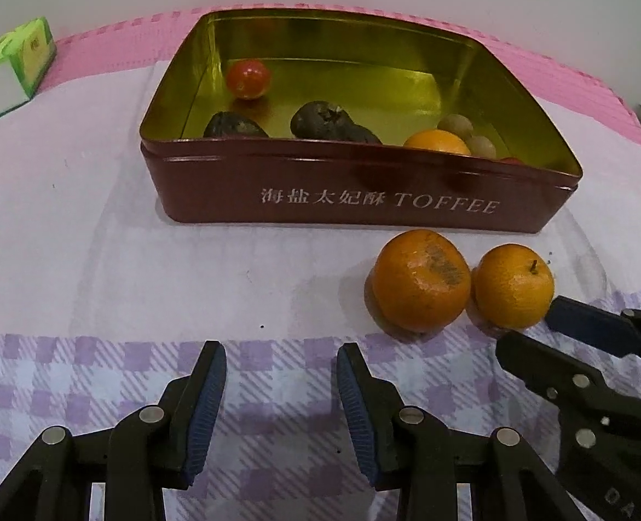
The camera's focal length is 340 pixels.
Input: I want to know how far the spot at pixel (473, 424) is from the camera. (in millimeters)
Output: ~126mm
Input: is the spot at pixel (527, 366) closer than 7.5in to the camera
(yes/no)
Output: yes
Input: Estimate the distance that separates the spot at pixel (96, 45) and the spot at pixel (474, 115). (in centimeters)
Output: ~41.1cm
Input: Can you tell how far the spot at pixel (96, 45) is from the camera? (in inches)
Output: ~10.6in
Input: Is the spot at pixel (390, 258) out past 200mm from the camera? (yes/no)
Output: no
